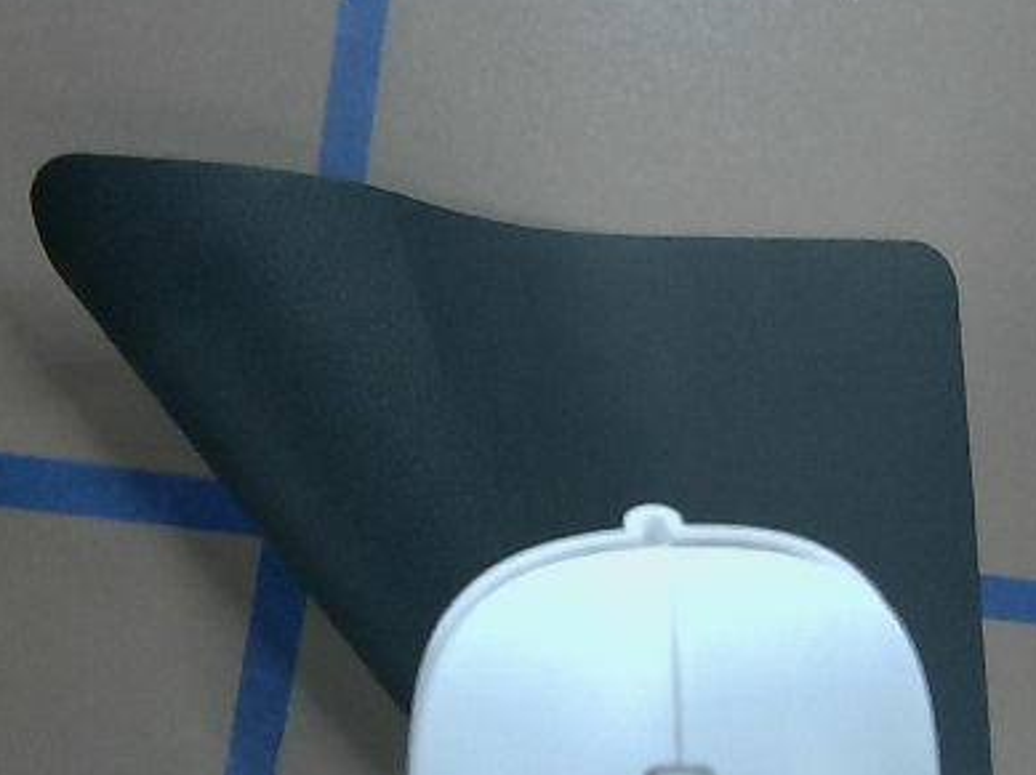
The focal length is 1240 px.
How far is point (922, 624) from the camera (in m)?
0.276
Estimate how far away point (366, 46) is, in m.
0.261
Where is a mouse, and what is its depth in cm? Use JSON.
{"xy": [675, 739], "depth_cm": 12.7}
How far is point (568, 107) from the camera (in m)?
0.272
